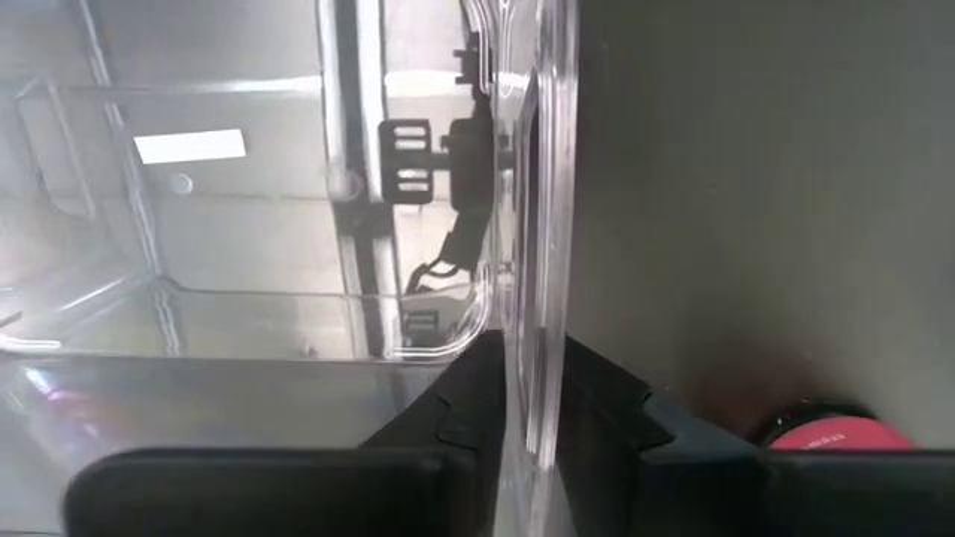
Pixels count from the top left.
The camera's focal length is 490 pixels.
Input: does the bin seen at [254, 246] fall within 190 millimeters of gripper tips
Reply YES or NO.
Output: YES
